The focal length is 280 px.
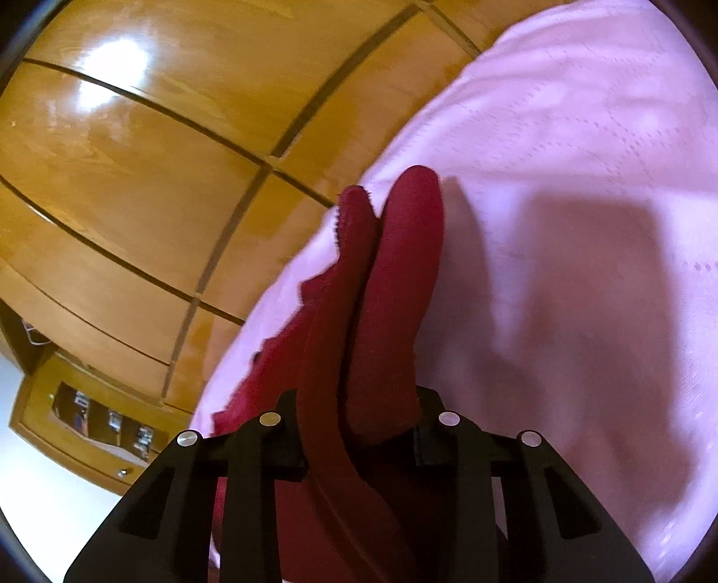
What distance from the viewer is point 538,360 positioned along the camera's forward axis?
0.103 meters

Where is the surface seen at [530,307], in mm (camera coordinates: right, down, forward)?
(81, 4, 117)

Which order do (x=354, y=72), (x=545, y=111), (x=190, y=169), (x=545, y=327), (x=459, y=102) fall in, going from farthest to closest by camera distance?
(x=190, y=169), (x=354, y=72), (x=459, y=102), (x=545, y=111), (x=545, y=327)

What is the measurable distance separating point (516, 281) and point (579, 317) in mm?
40

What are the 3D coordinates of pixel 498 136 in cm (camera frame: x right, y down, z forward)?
(11.8, -14.1, 18.9)

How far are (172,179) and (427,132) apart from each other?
450mm

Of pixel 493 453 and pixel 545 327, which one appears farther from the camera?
pixel 545 327

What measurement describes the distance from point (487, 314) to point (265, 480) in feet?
0.405

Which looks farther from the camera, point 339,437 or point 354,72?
point 354,72

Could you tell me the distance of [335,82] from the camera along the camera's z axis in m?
0.345

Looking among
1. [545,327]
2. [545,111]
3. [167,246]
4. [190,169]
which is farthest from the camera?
[167,246]

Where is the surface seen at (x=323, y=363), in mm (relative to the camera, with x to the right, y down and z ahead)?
(-13, 22, 95)

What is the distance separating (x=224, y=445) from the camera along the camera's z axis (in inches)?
2.79

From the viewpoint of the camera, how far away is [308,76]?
13.05 inches

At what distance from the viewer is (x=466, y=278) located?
0.507 feet

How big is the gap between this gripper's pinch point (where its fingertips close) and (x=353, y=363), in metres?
0.037

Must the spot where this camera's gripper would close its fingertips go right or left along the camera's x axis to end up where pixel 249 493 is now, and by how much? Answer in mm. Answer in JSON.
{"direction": "left", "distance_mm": 27}

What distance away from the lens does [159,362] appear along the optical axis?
0.766 meters

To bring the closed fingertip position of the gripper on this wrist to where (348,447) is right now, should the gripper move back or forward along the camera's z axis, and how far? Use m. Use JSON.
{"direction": "back", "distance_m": 0.047}

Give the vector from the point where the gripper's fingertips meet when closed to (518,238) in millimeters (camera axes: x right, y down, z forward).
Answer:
(88, -71, 8)

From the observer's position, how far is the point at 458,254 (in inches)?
6.58

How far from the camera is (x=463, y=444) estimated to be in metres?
0.067

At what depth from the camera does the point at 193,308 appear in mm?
625

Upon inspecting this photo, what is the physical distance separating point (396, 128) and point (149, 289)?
670 millimetres

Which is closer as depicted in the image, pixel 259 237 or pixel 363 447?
pixel 363 447

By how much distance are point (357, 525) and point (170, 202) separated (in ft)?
1.916

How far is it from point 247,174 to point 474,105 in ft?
1.257
